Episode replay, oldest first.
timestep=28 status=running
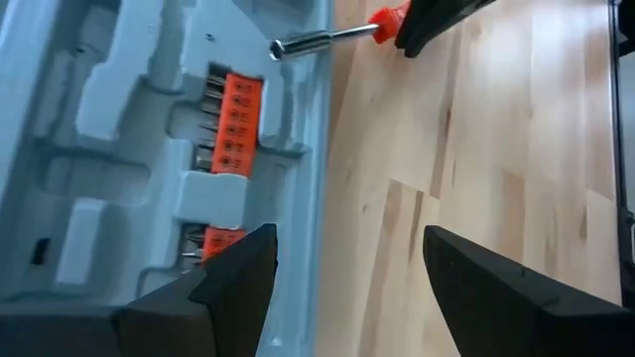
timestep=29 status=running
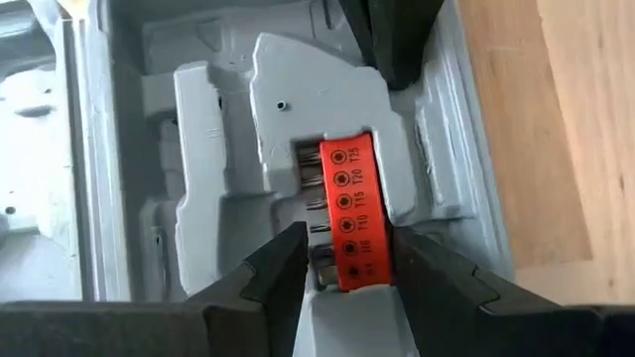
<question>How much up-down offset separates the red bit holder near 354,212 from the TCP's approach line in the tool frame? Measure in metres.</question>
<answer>Up 0.011 m</answer>
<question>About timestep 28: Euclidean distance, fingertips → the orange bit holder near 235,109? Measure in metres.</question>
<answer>~0.086 m</answer>
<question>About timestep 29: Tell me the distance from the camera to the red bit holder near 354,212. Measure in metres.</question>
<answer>~0.102 m</answer>
